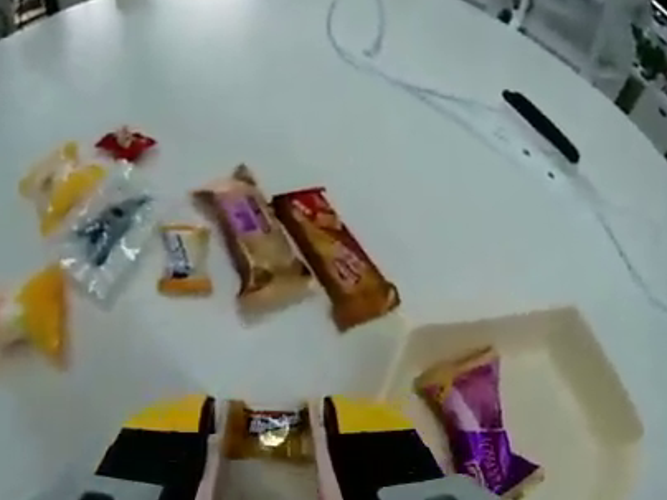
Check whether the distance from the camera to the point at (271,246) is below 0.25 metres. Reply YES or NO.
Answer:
YES
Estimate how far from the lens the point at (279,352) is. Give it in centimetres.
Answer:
15.7 centimetres
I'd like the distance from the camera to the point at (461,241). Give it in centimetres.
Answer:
21.8 centimetres
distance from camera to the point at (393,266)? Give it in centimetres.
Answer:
19.7 centimetres
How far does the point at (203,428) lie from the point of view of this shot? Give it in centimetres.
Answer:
7.8 centimetres
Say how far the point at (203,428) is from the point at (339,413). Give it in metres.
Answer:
0.037 metres
